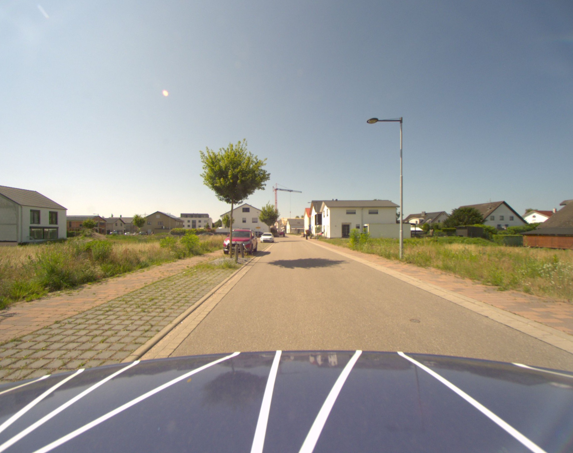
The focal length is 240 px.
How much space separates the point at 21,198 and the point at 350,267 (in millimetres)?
56103

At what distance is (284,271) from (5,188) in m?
56.1

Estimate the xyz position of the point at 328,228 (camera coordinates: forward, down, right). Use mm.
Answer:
(44776, 455, 7869)

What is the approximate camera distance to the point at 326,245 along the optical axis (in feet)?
82.2

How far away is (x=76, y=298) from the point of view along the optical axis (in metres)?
5.49

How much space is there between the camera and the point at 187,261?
12076mm

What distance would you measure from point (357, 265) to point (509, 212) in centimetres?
8147

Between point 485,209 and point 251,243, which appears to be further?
point 485,209

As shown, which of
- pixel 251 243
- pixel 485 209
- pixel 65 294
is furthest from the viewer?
pixel 485 209

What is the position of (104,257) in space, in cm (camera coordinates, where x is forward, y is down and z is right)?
(795, 105, -630)

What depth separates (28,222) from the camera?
3758 cm

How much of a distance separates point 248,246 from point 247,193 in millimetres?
4166

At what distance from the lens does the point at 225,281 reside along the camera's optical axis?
7.65 m

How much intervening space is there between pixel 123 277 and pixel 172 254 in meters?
3.69

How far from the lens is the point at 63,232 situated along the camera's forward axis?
143 ft

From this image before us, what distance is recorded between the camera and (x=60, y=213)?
4316 cm

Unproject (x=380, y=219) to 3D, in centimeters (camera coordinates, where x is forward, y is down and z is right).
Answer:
(4289, -117, 1673)

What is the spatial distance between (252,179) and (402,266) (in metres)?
7.60

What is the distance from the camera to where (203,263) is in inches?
447

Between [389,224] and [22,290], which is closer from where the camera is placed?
[22,290]

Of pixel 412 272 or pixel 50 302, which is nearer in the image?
pixel 50 302

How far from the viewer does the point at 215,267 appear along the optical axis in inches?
401

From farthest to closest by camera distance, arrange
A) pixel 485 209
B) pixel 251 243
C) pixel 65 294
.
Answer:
1. pixel 485 209
2. pixel 251 243
3. pixel 65 294
